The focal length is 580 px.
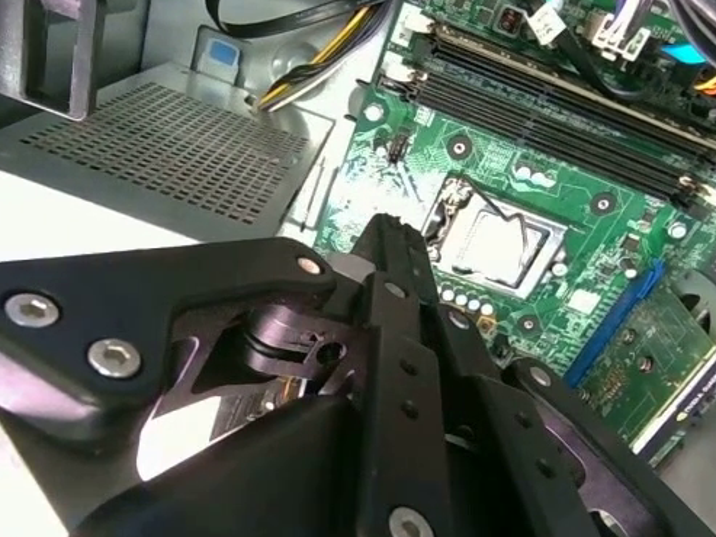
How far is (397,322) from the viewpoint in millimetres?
112

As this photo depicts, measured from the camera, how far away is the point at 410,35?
0.827 feet

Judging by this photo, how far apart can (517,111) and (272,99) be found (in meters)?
0.110

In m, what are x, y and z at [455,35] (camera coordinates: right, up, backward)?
(0.040, 0.096, -0.241)

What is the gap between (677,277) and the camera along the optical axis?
0.951 ft

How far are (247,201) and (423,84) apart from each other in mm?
116

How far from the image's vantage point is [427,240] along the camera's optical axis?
0.294 metres

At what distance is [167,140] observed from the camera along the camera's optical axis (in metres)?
0.201

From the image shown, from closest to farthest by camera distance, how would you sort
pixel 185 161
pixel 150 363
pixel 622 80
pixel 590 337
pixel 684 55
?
pixel 150 363
pixel 185 161
pixel 684 55
pixel 622 80
pixel 590 337

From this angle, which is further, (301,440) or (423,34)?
(423,34)

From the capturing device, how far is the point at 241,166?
0.203 m

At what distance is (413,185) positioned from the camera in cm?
28.4

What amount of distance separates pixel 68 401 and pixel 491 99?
23.5 centimetres

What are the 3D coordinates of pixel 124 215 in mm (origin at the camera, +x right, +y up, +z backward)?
(-61, 14, -149)

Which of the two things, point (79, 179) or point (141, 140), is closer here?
point (79, 179)

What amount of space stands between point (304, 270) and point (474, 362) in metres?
0.039

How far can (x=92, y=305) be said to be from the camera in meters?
0.078

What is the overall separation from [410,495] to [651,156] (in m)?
0.247

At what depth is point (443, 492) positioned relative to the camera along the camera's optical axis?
7.2cm

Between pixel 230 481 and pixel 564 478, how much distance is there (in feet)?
0.165

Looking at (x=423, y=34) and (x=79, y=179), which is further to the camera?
(x=423, y=34)

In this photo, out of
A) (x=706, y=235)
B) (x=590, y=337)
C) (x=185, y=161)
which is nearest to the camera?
(x=185, y=161)

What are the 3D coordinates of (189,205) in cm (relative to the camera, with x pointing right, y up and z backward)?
(-4.9, 1.8, -16.5)
